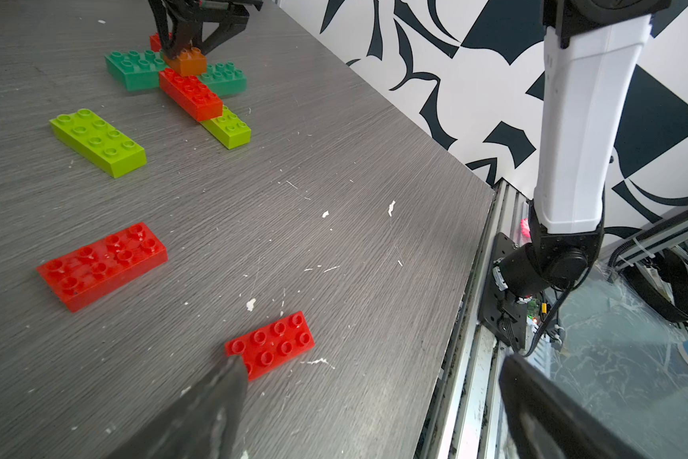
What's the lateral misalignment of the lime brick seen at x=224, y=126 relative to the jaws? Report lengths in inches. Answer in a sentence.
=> Centering the tool tip on the lime brick seen at x=224, y=126 calls for a sideways translation of 6.9 in left.
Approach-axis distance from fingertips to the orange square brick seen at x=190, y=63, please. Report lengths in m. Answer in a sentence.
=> The along-axis distance from the fingertips to the orange square brick seen at x=190, y=63 works out to 0.291 m.
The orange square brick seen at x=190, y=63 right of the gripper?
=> No
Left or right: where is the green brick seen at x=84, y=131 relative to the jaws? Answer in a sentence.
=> To line up with the green brick seen at x=84, y=131, the gripper must shift left.
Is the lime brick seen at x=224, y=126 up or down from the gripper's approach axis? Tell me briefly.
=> The gripper should go up.
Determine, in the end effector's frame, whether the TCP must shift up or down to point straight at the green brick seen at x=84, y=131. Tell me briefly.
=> Move the gripper up.
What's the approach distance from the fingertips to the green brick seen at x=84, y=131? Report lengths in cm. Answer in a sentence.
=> Only counting the approach direction, the green brick seen at x=84, y=131 is forward of the fingertip plane by 18.7 cm.
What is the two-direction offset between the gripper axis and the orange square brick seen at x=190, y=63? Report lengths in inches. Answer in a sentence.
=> It's 8.1 in left and 4.0 in up in the gripper's frame.
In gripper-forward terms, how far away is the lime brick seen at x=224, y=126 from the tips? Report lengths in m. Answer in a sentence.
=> Along the gripper's pointing direction, the lime brick seen at x=224, y=126 lies ahead of the fingertips by 0.277 m.
